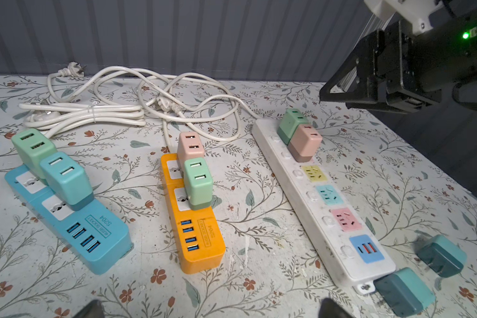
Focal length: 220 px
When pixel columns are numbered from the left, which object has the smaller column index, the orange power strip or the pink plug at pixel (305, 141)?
The orange power strip
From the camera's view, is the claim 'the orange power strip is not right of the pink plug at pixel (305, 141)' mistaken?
No
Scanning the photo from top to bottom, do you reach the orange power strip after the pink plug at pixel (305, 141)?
Yes
